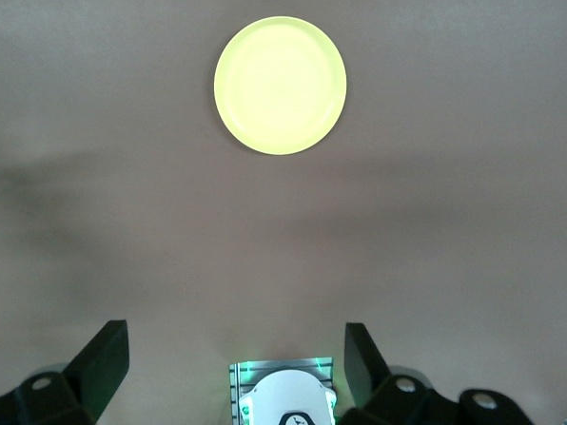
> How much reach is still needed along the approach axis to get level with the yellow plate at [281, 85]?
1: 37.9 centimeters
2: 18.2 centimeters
1: 37.9 centimeters
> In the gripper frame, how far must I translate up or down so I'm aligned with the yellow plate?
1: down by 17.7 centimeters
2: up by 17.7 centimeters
2: up by 17.7 centimeters
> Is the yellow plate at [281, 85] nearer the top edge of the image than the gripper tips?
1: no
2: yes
2: yes
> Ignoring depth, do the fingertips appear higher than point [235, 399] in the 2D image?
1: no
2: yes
2: yes
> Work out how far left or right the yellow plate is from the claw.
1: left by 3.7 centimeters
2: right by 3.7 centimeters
2: right by 3.7 centimeters
